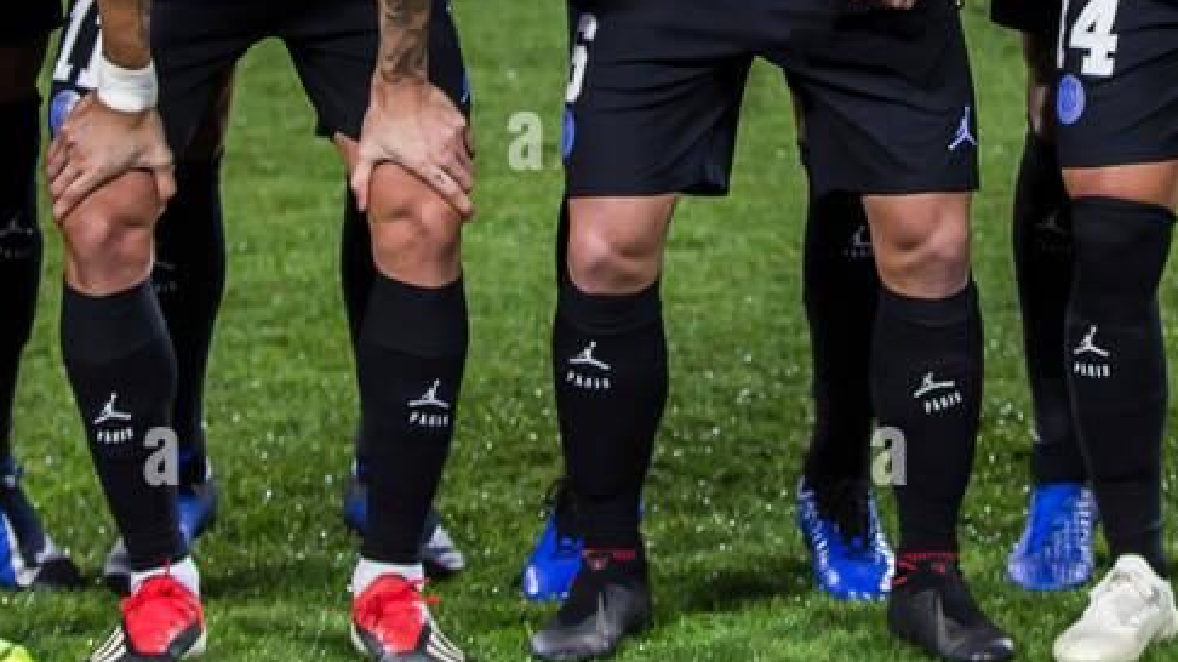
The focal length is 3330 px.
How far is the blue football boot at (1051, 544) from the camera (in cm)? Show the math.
Edges: (1051, 484), (1051, 592)
True size ≈ 19.5 cm
Apparent size = 592 - 484 = 108 px
Depth = focal length × true size / apparent size = 3330 × 19.5 / 108 = 601.2 cm
